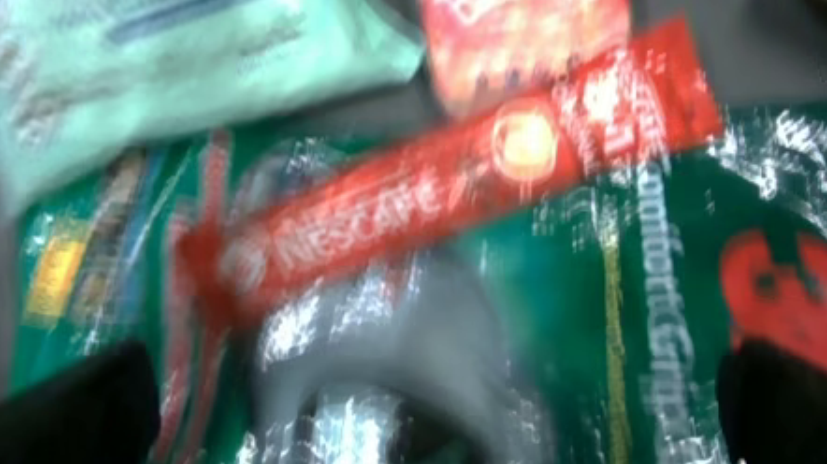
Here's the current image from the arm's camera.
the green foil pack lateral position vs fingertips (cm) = right: 8.3
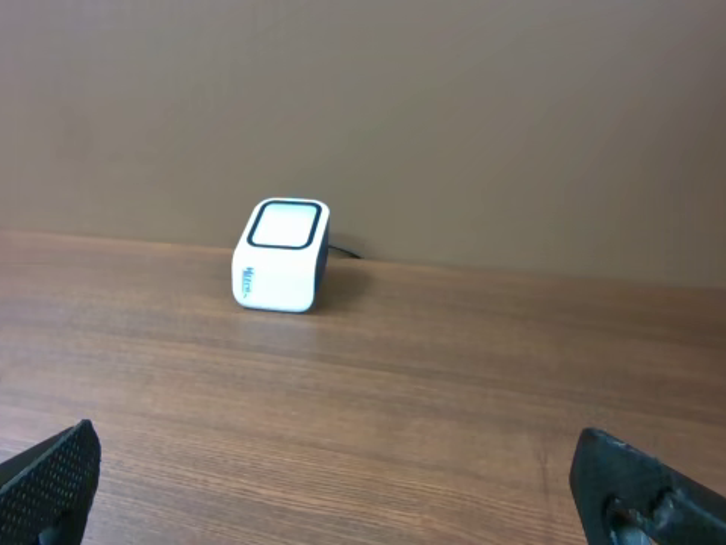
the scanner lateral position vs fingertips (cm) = left: 6.0
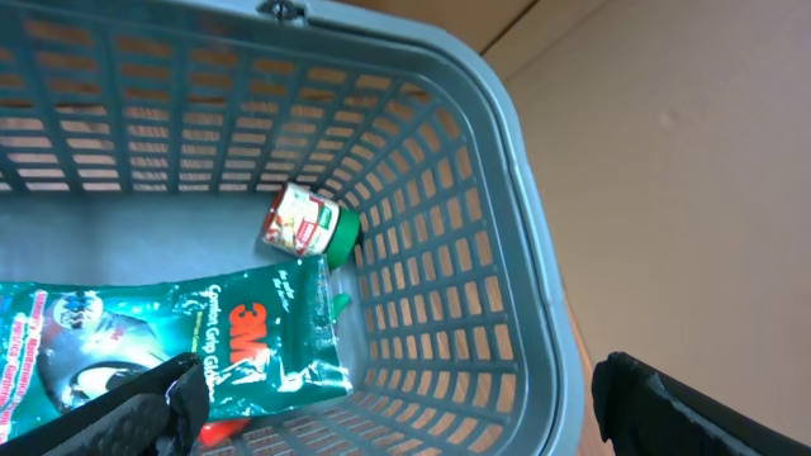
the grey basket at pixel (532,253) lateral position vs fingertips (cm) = right: 8.6
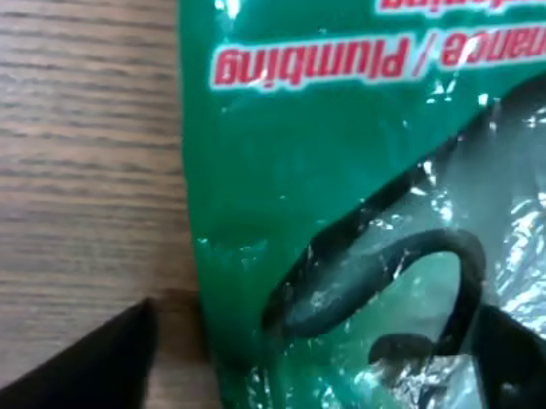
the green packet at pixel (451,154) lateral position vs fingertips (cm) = right: 3.0
